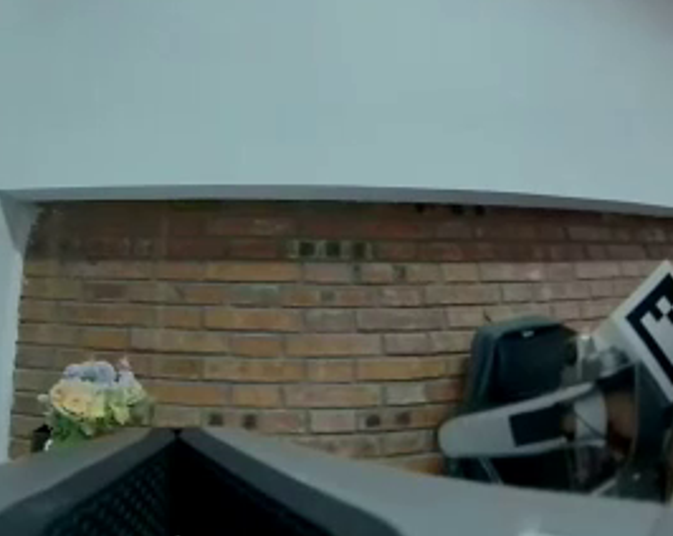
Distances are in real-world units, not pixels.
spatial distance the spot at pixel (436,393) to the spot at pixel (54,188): 1020mm
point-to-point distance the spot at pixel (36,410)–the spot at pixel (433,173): 1082mm
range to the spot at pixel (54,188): 657mm
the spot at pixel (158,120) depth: 741mm
